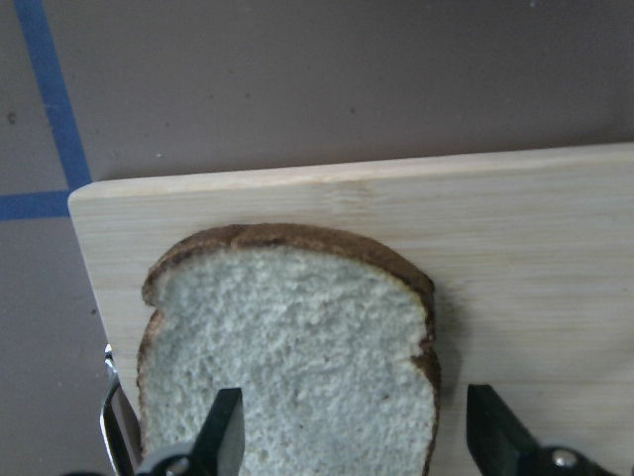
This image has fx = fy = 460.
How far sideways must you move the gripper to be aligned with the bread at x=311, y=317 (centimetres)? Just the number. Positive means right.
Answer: -1.4
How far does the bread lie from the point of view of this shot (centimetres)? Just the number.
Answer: 13.6
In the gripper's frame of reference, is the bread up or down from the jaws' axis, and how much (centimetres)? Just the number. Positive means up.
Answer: 3.6
